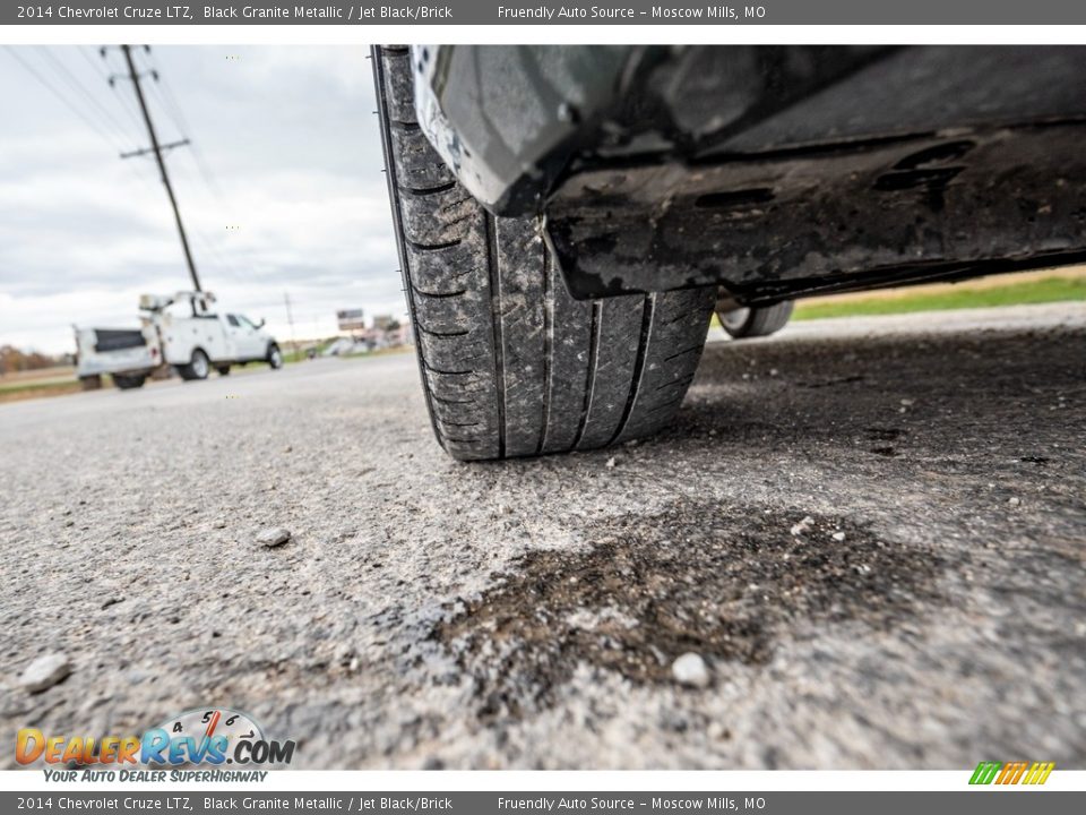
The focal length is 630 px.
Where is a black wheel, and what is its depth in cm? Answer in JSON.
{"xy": [519, 316], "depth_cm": 55.7}
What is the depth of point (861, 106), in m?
0.292
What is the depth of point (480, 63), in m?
0.318
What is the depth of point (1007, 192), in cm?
36.3
